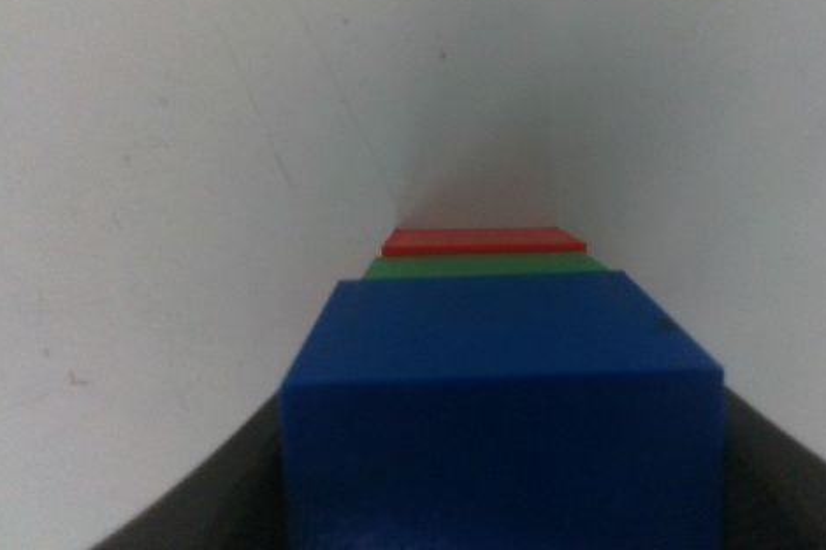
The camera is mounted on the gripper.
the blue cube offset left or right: left by 1 millimeter
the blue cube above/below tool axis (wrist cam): up by 16 millimeters
